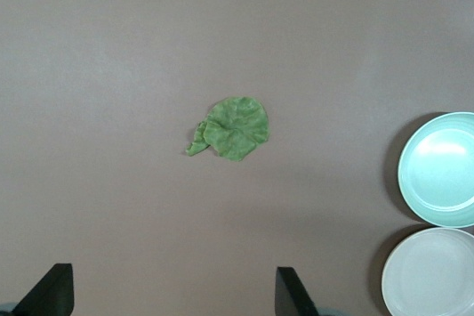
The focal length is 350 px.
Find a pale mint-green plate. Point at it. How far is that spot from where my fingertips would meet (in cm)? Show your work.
Where the fingertips would meet: pixel (175, 283), depth ≈ 16.4 cm
Pale mint-green plate: pixel (437, 169), depth ≈ 59.7 cm
Forward = object depth − fingertip depth = 59.7 − 16.4 = 43.3 cm
Right of the fingertips ≈ 43.2 cm
Down from the fingertips ≈ -3.4 cm
Total distance = √(forward² + right² + down²) = √(43.3² + 43.2² + (-3.4)²) = 61.3 cm
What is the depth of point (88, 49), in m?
0.604
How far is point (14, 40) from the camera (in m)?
0.606
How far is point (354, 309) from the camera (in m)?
0.630
